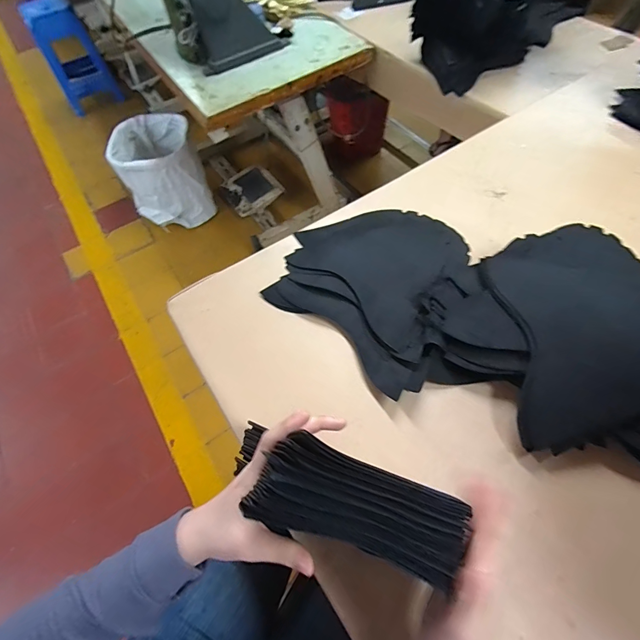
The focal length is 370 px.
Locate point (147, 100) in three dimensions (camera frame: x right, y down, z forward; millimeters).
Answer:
(-979, -1245, 2071)

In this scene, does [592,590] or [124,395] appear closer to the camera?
[592,590]

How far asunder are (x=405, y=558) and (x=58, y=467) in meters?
1.384

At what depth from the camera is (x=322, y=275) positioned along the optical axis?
0.585m

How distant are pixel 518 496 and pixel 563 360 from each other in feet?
0.558

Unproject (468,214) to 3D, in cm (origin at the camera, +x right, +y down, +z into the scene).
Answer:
(26.6, -19.0, 65.5)

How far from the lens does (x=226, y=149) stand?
1.854 m

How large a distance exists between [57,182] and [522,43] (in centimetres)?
198.5

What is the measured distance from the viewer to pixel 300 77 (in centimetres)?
98.0

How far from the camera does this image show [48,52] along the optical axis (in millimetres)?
1833

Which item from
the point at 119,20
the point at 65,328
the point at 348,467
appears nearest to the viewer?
the point at 348,467

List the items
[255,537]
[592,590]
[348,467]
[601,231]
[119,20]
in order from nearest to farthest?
[348,467], [255,537], [592,590], [601,231], [119,20]

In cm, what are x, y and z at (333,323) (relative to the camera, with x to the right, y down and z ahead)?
(2.0, 0.5, 56.6)

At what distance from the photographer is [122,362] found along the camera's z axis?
1446 millimetres

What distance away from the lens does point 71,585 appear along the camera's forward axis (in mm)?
314

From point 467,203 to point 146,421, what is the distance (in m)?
1.210

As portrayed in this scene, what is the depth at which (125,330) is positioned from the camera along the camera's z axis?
1.459 metres

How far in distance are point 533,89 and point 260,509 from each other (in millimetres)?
1097

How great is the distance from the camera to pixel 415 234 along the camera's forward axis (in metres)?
0.617

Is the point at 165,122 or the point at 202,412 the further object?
the point at 165,122

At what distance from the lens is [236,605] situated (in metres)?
0.498

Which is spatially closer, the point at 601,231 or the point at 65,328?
the point at 601,231

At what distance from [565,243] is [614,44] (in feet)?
2.720
